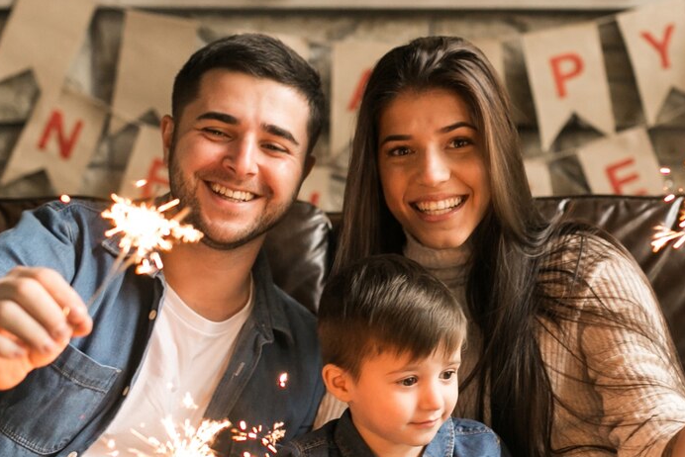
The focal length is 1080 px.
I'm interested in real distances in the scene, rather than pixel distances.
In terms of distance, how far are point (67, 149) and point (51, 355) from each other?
2437mm

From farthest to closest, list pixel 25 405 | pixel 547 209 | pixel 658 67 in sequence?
pixel 658 67 → pixel 547 209 → pixel 25 405

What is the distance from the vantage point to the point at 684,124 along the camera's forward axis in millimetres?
3380

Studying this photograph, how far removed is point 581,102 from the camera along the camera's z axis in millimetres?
3285

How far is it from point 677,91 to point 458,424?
2133 mm

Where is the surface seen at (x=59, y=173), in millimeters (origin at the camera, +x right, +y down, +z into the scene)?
(-876, -167, 3445)

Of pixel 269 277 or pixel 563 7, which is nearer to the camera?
pixel 269 277

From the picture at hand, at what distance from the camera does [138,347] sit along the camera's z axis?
1702 millimetres

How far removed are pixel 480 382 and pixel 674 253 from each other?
1.97 feet

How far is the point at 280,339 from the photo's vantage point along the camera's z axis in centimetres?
177

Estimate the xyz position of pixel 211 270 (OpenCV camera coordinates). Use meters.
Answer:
(-0.21, 0.07, 1.76)

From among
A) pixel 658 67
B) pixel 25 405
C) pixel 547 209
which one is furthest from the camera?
pixel 658 67

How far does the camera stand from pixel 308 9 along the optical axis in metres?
3.40

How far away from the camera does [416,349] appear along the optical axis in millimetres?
1401

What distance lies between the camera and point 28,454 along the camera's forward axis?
159 centimetres

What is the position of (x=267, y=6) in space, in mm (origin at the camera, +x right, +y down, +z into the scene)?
(-226, -680, 3391)

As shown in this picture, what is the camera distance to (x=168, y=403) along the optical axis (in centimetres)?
169

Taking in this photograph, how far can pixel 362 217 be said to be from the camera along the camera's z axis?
6.08ft

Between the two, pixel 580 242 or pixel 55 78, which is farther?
pixel 55 78

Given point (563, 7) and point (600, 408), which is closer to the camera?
point (600, 408)

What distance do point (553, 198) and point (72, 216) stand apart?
0.96 m

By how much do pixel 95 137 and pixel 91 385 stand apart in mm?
1918

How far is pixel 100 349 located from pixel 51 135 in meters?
1.91
